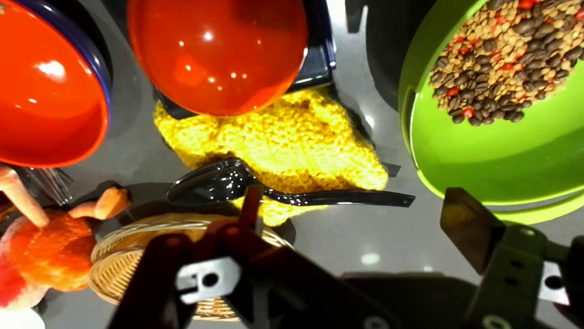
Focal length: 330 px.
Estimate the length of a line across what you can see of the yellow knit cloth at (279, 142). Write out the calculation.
Actual size ≈ 16.3 cm
Edge pixels: (171, 147), (364, 139)
Apparent size = √((364 − 171)² + (147 − 139)²) = 193 px
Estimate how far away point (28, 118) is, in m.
0.293
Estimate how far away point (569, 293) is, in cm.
11.2
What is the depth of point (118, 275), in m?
0.356
